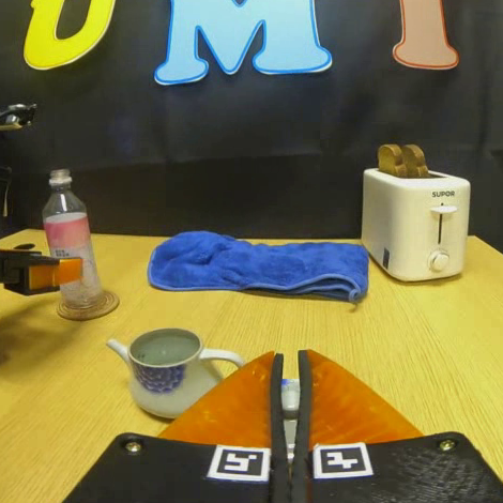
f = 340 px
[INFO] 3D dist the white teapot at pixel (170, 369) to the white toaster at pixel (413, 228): 34.9 cm
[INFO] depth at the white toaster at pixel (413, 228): 42.8 cm
